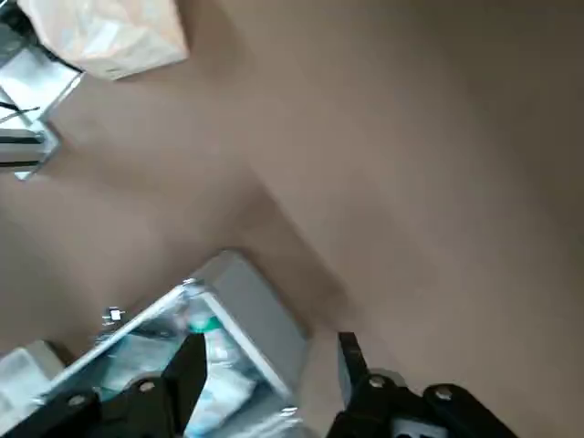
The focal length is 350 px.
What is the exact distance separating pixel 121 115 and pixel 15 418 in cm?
50.8

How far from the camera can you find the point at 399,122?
378mm

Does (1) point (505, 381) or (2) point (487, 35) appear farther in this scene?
(1) point (505, 381)

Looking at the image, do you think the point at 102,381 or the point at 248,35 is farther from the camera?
the point at 102,381

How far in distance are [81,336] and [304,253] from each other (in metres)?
0.352

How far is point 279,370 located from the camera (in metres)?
0.338

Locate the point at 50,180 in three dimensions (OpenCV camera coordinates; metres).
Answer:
(-0.320, -0.053, 0.462)

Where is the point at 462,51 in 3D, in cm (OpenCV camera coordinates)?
(17.1, -17.1, 35.5)

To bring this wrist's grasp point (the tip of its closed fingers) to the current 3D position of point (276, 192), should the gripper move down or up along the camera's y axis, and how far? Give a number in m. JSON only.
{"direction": "up", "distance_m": 0.087}

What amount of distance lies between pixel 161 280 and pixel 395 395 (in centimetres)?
41.9

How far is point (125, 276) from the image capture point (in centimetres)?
47.2

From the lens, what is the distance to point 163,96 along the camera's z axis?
414 mm

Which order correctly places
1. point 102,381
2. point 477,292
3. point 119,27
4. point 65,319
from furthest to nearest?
point 65,319 → point 102,381 → point 477,292 → point 119,27

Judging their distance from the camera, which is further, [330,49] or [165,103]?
[165,103]

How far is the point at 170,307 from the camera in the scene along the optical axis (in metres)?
0.441

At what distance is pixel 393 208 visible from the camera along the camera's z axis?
39.7cm

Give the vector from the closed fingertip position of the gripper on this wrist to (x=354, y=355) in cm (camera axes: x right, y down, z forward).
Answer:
(3.0, -0.7, -3.3)

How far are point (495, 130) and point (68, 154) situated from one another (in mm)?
505

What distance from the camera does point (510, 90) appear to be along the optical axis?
0.355 meters

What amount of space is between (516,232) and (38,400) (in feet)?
1.798

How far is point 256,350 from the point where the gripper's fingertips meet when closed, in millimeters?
185

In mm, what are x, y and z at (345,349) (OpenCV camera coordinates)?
(19, 47, 128)

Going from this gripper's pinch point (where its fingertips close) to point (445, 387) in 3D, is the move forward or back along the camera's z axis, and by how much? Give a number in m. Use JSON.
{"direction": "back", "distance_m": 0.057}

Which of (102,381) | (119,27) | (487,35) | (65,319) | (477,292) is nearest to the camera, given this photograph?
(119,27)

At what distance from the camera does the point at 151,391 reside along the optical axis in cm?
10.2

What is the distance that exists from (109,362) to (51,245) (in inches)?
7.10

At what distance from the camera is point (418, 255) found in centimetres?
40.4
